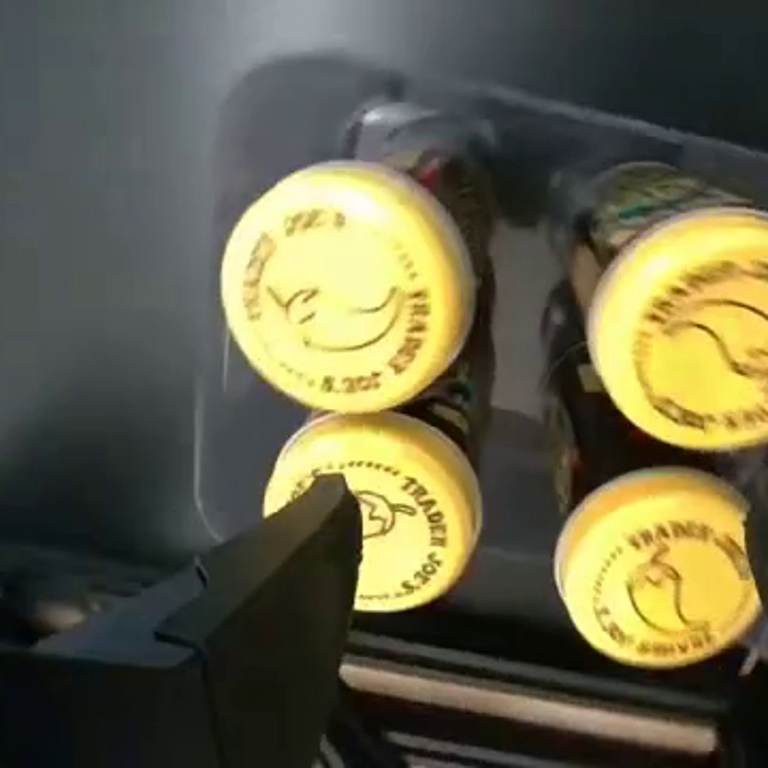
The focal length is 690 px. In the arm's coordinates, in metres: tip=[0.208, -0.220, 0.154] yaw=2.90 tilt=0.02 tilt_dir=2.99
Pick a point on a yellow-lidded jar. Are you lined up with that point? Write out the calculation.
Yellow-lidded jar: pixel (649, 557)
Going straight down, the gripper lands at: (508, 301)
Gap right in the picture ≈ 0.027 m
Gap up in the picture ≈ -0.035 m
Picture right, in the arm's axes = (cos(yaw), sin(yaw)) = (cos(2.90), sin(2.90)) = (-0.971, 0.239)
Picture up, in the arm's axes = (-sin(yaw), cos(yaw)) = (-0.239, -0.971)
Move = gap right * picture right + gap up * picture up = 0.027 * (-0.971, 0.239) + (-0.035) * (-0.239, -0.971) = (-0.018, 0.040) m
Goal = tip + move = (0.208, -0.220) + (-0.018, 0.040) = (0.190, -0.180) m
Distance to move = sqrt((-0.018)^2 + 0.040^2) = 0.044 m
Lined up (within 0.02 m)? 0.044 >= 0.02, so no
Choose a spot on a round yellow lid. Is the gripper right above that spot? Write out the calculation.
Round yellow lid: pixel (346, 267)
Going straight down, the gripper lands at: (508, 301)
Gap right in the picture ≈ -0.036 m
Gap up in the picture ≈ 0.032 m
Picture right, in the arm's axes = (cos(yaw), sin(yaw)) = (cos(2.90), sin(2.90)) = (-0.971, 0.239)
Picture up, in the arm's axes = (-sin(yaw), cos(yaw)) = (-0.239, -0.971)
Move = gap right * picture right + gap up * picture up = -0.036 * (-0.971, 0.239) + 0.032 * (-0.239, -0.971) = (0.027, -0.040) m
Goal = tip + move = (0.208, -0.220) + (0.027, -0.040) = (0.235, -0.260) m
Distance to move = sqrt(0.027^2 + (-0.040)^2) = 0.048 m
Lined up (within 0.02 m)? 0.048 >= 0.02, so no
